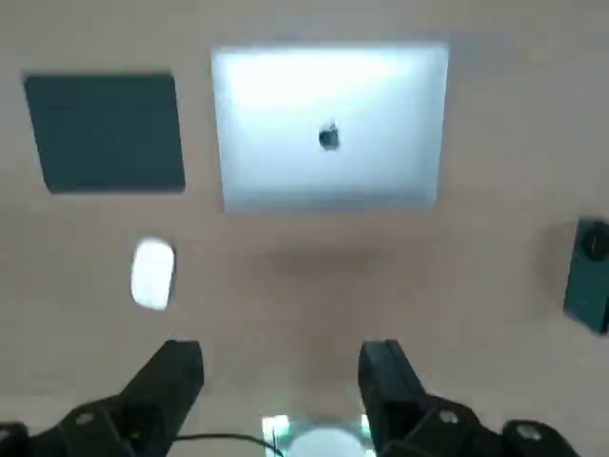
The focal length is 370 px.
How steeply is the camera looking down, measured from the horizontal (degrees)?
73

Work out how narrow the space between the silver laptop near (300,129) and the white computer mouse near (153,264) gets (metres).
0.105

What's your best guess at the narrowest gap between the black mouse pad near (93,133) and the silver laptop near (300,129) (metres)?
0.055

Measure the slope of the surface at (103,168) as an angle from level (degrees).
0

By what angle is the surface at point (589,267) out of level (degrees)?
78

